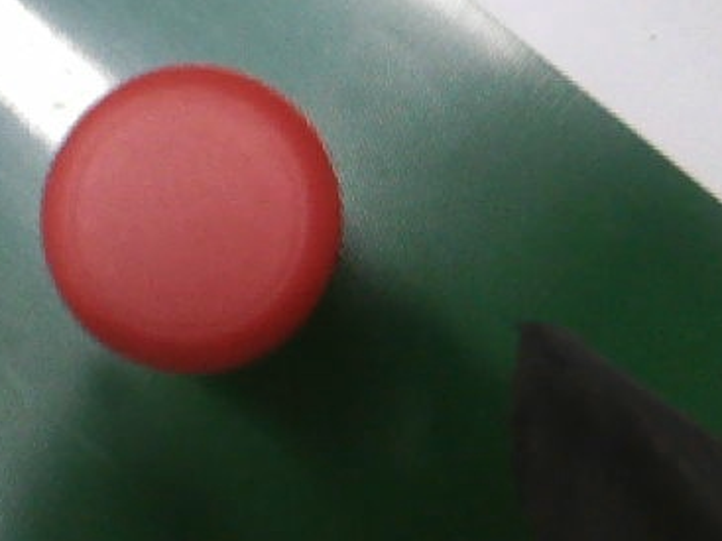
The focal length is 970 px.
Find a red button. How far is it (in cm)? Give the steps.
Pixel: (191, 213)
Opposite edges: (124, 354), (259, 83)
Size in the image = √((259 - 124)² + (354 - 83)²) = 303 px
True size ≈ 3.7 cm
Depth = focal length × true size / size in the image = 970 × 3.7 / 303 = 11.8 cm
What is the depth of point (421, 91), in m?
0.196
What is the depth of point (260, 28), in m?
0.199
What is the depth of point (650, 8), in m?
0.271
